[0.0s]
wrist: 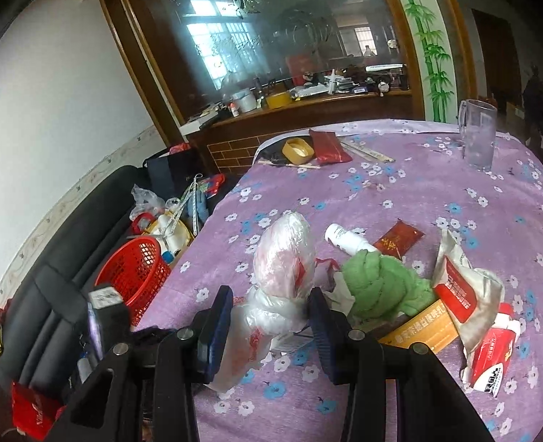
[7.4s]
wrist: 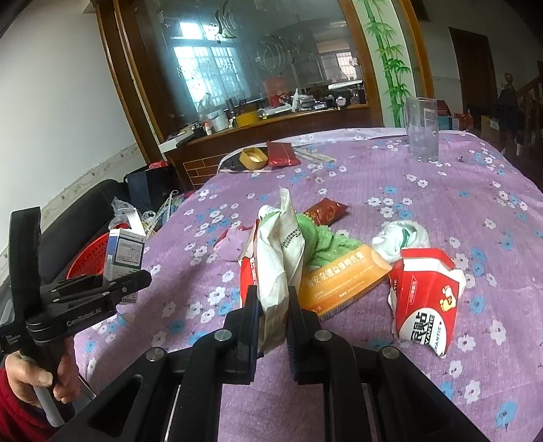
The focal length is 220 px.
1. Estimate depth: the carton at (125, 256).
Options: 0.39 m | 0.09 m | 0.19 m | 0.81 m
0.19 m
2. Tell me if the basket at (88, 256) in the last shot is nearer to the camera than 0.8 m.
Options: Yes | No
Yes
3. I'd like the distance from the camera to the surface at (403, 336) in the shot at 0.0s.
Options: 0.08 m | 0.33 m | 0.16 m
0.16 m
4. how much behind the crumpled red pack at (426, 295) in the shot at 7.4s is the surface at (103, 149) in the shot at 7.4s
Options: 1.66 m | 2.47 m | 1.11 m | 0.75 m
1.11 m
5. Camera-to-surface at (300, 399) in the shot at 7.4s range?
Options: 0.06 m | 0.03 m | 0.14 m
0.14 m
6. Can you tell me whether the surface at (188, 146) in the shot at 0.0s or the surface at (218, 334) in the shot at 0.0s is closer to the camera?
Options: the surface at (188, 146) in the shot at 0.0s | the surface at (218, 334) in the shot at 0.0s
the surface at (218, 334) in the shot at 0.0s
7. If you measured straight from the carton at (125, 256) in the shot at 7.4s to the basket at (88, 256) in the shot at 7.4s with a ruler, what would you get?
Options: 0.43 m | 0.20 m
0.43 m
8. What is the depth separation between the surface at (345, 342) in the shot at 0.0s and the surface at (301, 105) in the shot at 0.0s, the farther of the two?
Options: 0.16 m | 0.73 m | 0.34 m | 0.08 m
0.73 m
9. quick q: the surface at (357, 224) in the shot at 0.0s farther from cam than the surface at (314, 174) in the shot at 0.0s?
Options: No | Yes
No
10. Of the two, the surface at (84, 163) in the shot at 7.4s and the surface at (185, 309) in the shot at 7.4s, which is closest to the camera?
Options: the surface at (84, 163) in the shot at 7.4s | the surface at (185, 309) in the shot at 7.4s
the surface at (185, 309) in the shot at 7.4s
